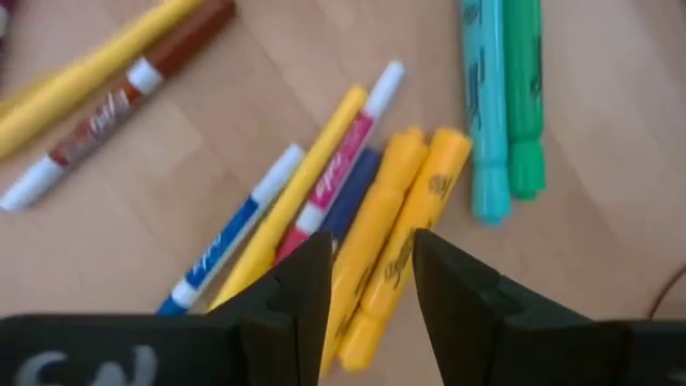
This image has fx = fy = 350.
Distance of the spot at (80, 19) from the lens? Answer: 15.8 cm
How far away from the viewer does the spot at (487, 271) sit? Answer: 7.6 cm
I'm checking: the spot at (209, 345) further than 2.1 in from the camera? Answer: No
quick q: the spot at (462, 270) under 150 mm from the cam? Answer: Yes
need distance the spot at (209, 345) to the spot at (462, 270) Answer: 5.8 cm
